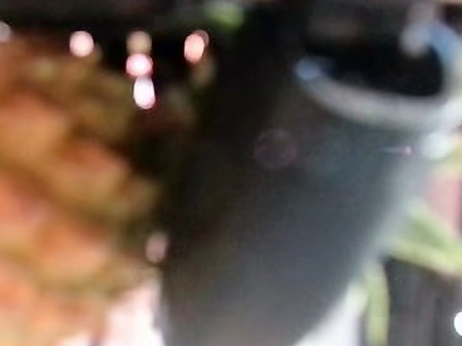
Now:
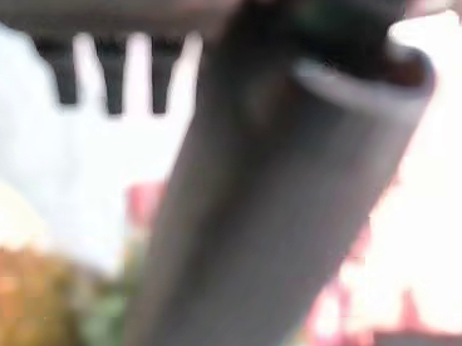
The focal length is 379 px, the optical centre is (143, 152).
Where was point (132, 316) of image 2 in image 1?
moved
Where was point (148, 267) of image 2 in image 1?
moved
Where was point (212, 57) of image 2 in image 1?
on the gripper
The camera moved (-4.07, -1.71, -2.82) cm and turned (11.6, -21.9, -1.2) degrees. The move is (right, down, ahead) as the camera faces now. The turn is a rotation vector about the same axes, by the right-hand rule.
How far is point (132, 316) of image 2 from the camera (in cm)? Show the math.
Match in image 1: it moved, so can't triangulate
Estimated depth ≈ 8.8 cm
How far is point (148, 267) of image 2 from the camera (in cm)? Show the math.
Match in image 1: it moved, so can't triangulate
Estimated depth ≈ 8.1 cm
